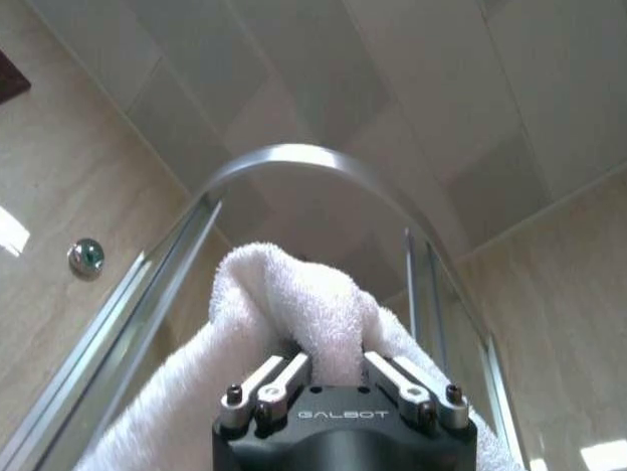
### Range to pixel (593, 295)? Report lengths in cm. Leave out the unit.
98.7

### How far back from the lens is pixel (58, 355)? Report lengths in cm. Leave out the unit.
93.4

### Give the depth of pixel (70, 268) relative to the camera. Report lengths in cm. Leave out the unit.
104.1

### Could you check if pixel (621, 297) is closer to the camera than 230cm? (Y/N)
Y

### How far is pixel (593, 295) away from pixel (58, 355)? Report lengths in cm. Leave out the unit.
159.5

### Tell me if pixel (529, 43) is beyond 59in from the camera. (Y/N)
N

